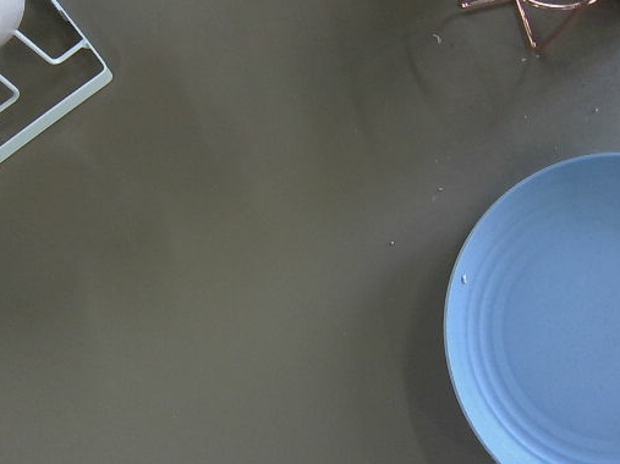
Report the depth value at the point at [472, 164]. No need to be exact. Tell me briefly.
15 inches or so.
Report the depth value at the point at [12, 386]. No need to be exact. Tell me briefly.
14 inches or so.
Report the depth value at the point at [444, 305]. No need to be exact. Tell me briefly.
15 inches or so.
Report the depth value at the point at [608, 408]. No need to be exact. Tell me briefly.
14 inches or so.
Report the depth value at the point at [236, 106]. No need to be exact. Tell me briefly.
15 inches or so.
